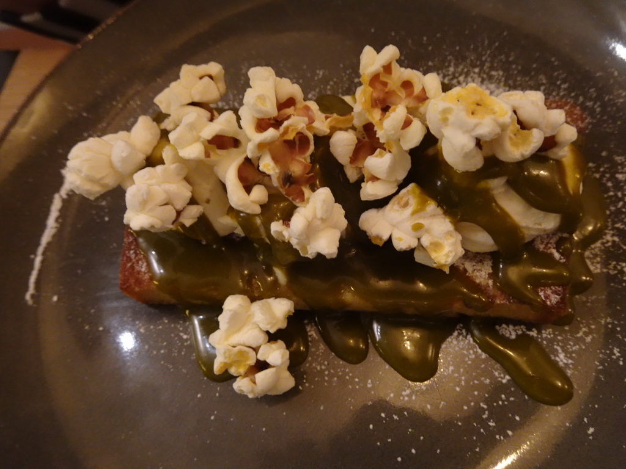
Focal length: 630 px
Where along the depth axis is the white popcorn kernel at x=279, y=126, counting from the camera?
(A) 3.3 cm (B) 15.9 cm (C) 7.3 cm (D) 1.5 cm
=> (B) 15.9 cm
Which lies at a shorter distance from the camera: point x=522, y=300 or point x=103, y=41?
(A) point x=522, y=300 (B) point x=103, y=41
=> (A) point x=522, y=300
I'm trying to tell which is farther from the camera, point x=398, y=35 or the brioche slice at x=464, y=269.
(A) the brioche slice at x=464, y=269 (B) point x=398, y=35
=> (B) point x=398, y=35
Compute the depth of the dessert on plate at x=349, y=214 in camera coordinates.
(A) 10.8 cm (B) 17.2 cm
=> (B) 17.2 cm
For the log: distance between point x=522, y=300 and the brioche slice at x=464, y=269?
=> 1.8 cm.
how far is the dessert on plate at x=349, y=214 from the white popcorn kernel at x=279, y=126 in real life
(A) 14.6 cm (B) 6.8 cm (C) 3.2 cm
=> (C) 3.2 cm
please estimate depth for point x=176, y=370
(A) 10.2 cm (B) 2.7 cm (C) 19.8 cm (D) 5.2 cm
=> (C) 19.8 cm
